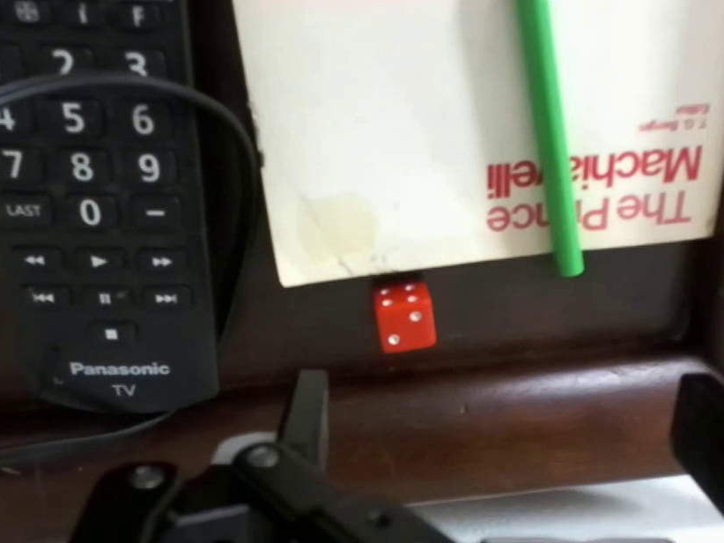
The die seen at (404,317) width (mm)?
17

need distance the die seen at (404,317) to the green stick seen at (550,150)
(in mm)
60

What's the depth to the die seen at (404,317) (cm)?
18.8

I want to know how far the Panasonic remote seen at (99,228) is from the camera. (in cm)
15.3

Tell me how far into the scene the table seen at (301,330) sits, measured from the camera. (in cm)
19.6

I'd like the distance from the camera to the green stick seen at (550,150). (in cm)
16.7

